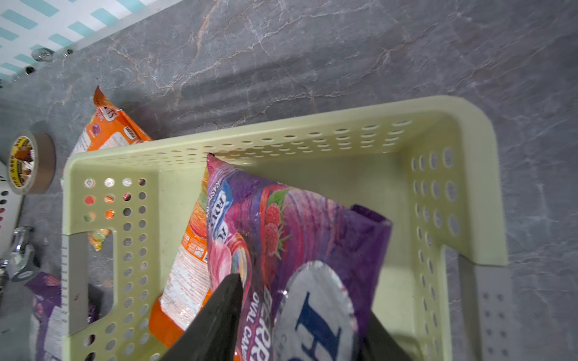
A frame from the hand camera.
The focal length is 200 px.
Operator: Would the gripper still be short of the pale yellow-green basket @ (392, 142) after advancing 3.2 centimetres in the direction it points? Yes or no?
Robot: yes
Operator: Alignment to the pale yellow-green basket @ (392, 142), two components please: lateral and vertical.
Robot: The offset is 7.2 centimetres to the right and 4.6 centimetres up.
Operator: depth from camera for the purple bag @ (303, 248)
Robot: 7.1 centimetres.
Operator: Q: lateral offset of the purple bag @ (303, 248) from the end effector's fingertips.
Robot: 0.6 centimetres to the right, approximately.
